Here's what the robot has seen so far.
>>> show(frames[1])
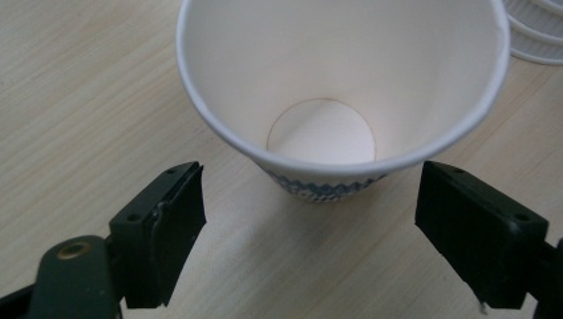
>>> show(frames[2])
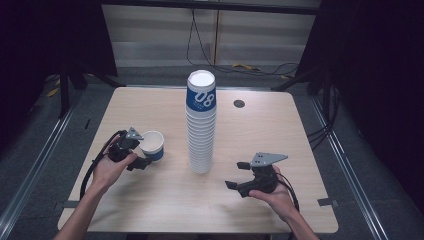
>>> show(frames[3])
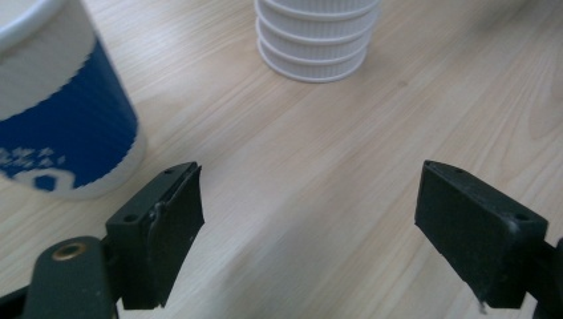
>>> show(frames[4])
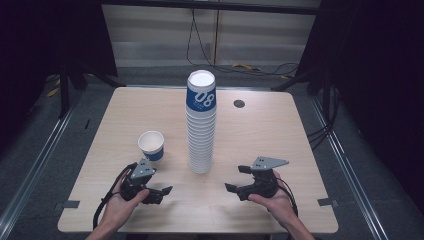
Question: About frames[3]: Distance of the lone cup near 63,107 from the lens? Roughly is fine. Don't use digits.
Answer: Four inches

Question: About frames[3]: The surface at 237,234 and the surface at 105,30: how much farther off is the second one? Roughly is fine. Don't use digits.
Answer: Three inches

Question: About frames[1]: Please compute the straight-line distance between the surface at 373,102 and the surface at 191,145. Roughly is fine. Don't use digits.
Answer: Four inches

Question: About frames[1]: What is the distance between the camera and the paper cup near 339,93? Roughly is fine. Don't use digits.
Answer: Six inches

